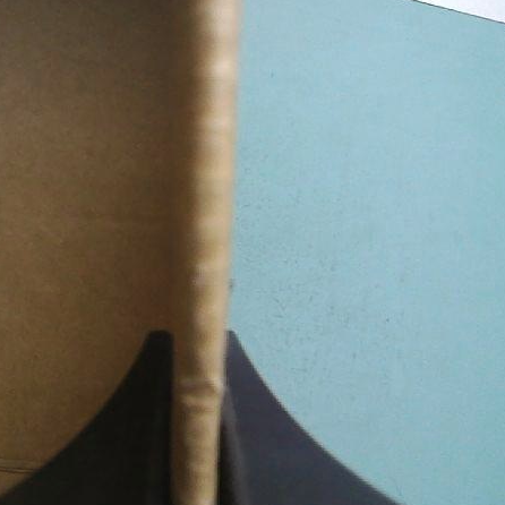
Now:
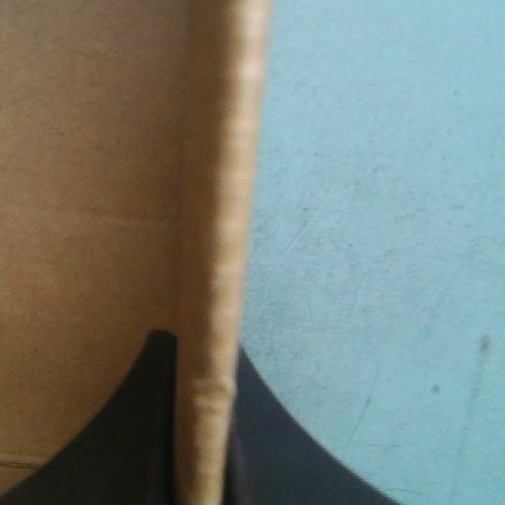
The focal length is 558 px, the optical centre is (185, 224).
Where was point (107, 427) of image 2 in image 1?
on the gripper
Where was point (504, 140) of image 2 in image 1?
[239, 156]
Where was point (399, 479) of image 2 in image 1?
hidden
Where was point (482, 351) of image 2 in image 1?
[229, 286]
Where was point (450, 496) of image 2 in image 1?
hidden
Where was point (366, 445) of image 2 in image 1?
hidden
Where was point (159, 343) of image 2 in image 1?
on the gripper
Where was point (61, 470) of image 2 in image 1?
on the gripper
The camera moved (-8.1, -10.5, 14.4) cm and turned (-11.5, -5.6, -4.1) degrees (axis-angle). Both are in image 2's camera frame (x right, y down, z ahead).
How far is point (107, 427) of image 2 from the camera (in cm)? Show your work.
In image 1: it moves with the camera, so can't triangulate
Estimated depth ≈ 8.2 cm
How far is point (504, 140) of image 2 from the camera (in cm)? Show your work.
In image 1: (239, 156)
Lens distortion: small
Without the rotation = (239, 156) rotated by (11.5, 5.6, 4.1) degrees = (308, 42)
Parallax in x = 308 − 504 = -196 px
Pixels from centre = 308 − 185 = 123 px
Depth = (focal length × move right − pixels from centre × move ahead) / parallax = (558 × (-8.1) − 123 × 14.4) / (-196) = (-4519.8 − 1771.2) / (-196) = -6291 / (-196) = 32.1 cm
